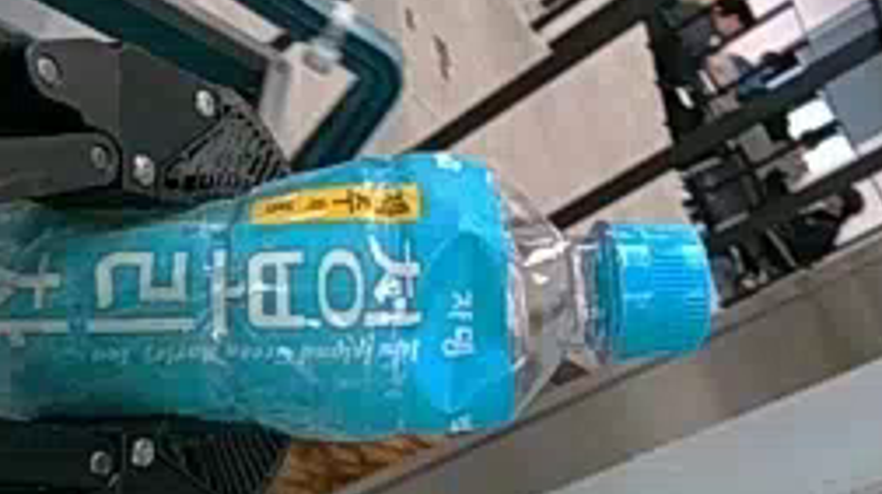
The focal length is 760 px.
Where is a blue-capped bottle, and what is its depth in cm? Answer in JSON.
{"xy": [365, 303], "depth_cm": 14.7}
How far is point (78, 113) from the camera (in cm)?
12.5
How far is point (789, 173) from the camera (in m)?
5.153
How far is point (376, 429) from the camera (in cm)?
15.4
